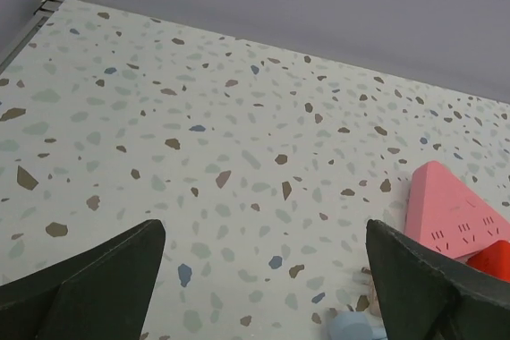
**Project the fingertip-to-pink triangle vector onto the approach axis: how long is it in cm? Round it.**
The along-axis distance from the fingertips to the pink triangle works out to 14 cm.

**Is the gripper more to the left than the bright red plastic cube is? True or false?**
True

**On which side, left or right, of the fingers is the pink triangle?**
To line up with the pink triangle, the gripper must shift right.

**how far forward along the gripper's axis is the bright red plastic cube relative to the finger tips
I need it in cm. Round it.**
Depth-wise, along the approach, the bright red plastic cube lies in front of the fingers by 8 cm.

